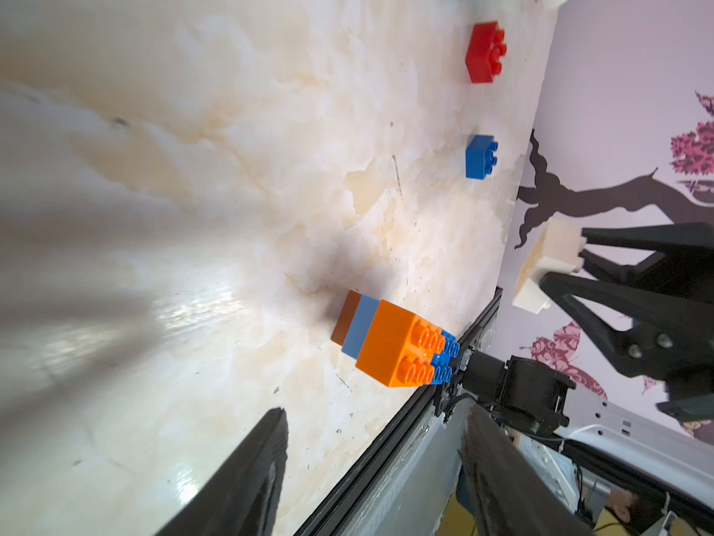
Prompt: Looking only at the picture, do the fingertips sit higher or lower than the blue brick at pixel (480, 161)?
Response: Lower.

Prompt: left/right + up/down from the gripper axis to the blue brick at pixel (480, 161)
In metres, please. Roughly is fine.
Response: Right 0.11 metres, then up 0.03 metres.

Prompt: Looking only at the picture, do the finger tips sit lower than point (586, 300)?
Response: Yes.

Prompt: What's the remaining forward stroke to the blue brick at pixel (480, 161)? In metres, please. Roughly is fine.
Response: 0.25 metres.

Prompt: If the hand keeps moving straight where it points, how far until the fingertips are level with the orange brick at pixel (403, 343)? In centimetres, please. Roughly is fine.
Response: 4 centimetres.

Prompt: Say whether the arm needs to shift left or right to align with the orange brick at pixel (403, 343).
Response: Right.

